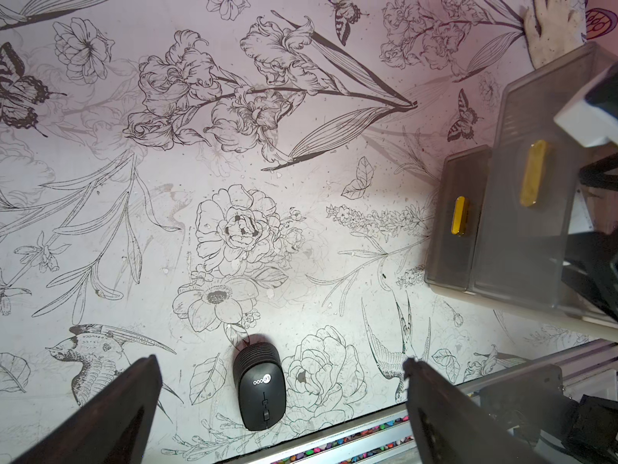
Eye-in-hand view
From the image, estimate how long the black mouse really is. -> Around 9.8 cm, longest side.
I need the width of the black mouse. -> About 5.6 cm across.
